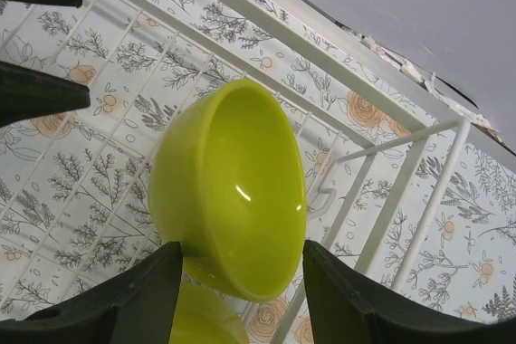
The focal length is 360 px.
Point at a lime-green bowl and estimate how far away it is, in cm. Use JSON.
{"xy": [227, 198], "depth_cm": 19.5}
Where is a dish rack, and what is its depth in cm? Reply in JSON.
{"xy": [102, 127], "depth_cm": 26.4}
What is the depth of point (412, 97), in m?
0.338
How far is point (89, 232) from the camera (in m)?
0.258
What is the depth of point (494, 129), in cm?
36.4
